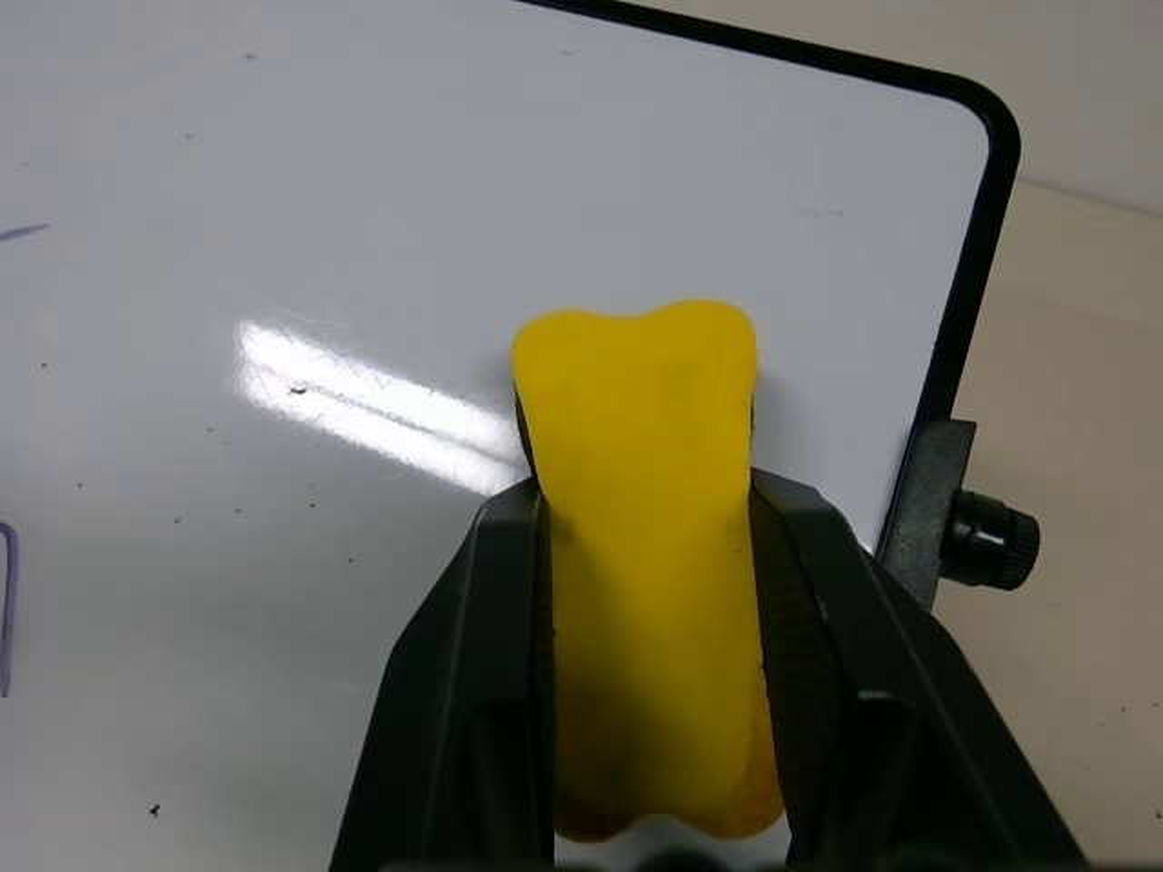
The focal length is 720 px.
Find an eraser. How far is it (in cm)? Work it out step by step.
Position in the image: (642, 545)
Endpoints: (632, 317), (660, 812)
Apparent span = sqrt((660 - 632)^2 + (812 - 317)^2) = 496 px
Actual span: about 6.5 cm
Depth = focal length * actual span / apparent span = 720 * 6.5 / 496 = 9.4 cm
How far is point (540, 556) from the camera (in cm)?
8.4
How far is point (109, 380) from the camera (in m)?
0.134
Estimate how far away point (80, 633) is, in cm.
12.2
